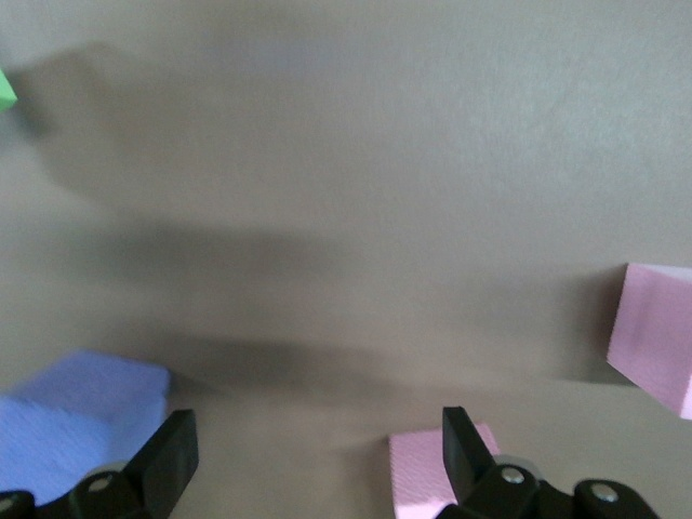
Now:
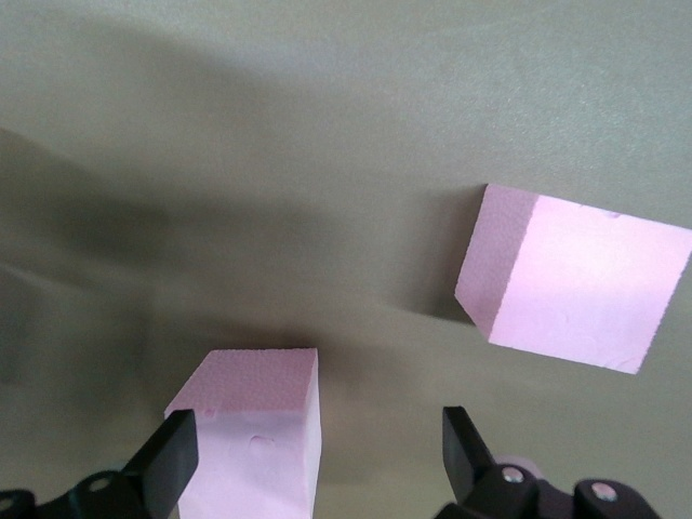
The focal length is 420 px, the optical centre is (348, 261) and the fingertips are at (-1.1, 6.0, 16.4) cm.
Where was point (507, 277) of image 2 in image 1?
[685, 351]
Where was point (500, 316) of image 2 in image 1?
[690, 394]
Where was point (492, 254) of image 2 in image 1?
[653, 327]
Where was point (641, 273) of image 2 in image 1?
out of view
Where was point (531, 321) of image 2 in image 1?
out of view
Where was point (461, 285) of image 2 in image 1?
[616, 355]
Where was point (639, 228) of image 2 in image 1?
out of view
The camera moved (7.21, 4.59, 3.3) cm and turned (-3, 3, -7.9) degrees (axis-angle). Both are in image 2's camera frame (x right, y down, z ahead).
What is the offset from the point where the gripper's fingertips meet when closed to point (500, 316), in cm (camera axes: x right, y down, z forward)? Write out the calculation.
Same point in image 1: (690, 394)
Lens distortion: small
With the camera's turn undone = (690, 394) rotated by (3, -3, 7.9) degrees = (631, 407)
Parallax in x = 631 - 500 = 131 px
Pixels from centre = 631 - 348 = 283 px
Depth = (focal length * move right - pixels from centre * move ahead) / parallax = (420 * 7.21 - 283 * 3.3) / 131 = (3028.2 - 933.9) / 131 = 2094.3 / 131 = 16.0 cm
Right of the camera = (x - centre x) * depth / focal length = (500 - 348) * 16.0 / 420 = 5.8 cm
Down from the camera = (y - centre y) * depth / focal length = (316 - 261) * 16.0 / 420 = 2.1 cm
From the fingertips = (right, down, depth) - fingertips = (5.8, 2.1, 16.0) - (-1.1, 6.0, 16.4) = (6.9, -3.9, -0.4) cm
Is that point where the fingertips would close? no
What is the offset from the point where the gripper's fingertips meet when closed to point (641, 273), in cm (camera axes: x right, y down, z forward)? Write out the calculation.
Same point in image 1: out of view, so can't triangulate
Depth ~ 14.8 cm
Right of the camera ~ 10.5 cm
Down from the camera ~ 0.4 cm
From the fingertips = (right, down, depth) - fingertips = (10.5, 0.4, 14.8) - (-1.1, 6.0, 16.4) = (11.6, -5.6, -1.6) cm
Is that point where the fingertips would close? no
